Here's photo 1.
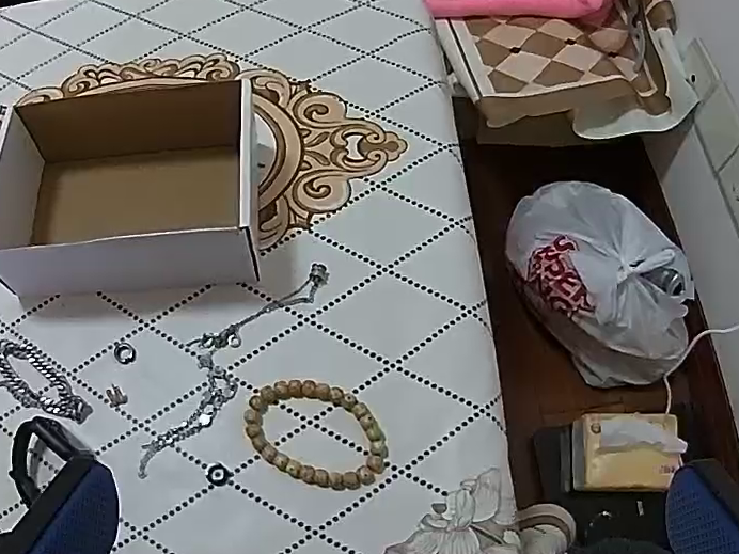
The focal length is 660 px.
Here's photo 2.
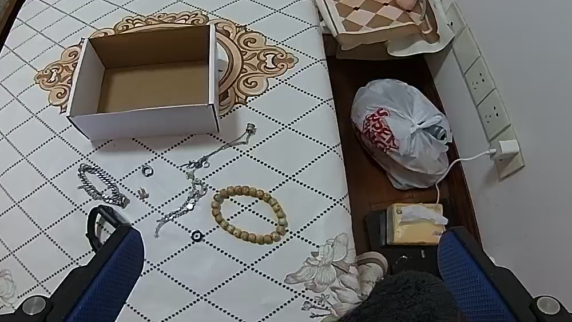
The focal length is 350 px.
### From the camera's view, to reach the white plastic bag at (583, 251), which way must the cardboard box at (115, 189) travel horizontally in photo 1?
right

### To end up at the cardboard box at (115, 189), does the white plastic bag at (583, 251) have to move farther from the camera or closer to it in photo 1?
closer

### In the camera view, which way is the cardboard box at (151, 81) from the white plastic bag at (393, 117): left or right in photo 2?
left

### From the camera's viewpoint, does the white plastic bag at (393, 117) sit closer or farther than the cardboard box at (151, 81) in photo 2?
farther

